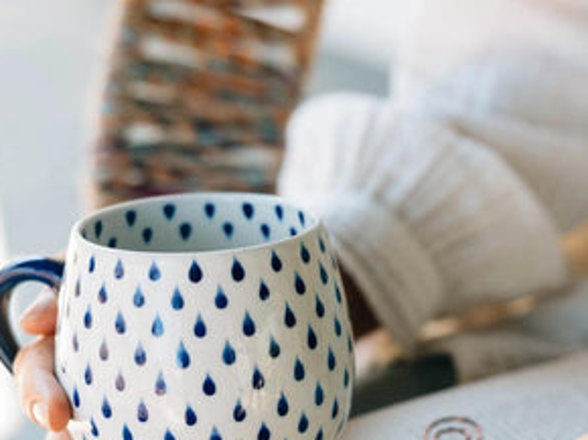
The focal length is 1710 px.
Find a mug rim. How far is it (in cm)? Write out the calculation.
Position in the image: (195, 197)
Endpoints: (74, 228), (319, 220)
Apparent size = sqrt((319 - 74)^2 + (228 - 220)^2) = 245 px
Actual size ≈ 8.1 cm
Distance = focal length * actual size / apparent size = 1710 * 8.1 / 245 = 56.5 cm
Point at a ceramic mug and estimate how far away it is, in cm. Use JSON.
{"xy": [197, 347], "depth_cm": 53.2}
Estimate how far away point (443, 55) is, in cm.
85.0
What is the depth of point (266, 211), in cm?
59.8
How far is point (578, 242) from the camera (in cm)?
88.3
